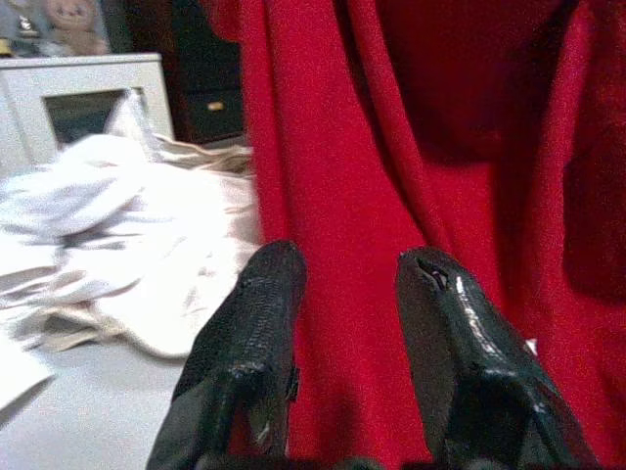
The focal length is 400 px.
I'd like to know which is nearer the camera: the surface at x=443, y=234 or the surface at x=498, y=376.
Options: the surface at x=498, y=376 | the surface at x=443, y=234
the surface at x=498, y=376

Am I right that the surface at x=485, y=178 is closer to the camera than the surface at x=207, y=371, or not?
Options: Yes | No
No

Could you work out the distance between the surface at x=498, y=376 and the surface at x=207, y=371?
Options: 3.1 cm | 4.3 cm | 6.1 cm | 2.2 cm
4.3 cm

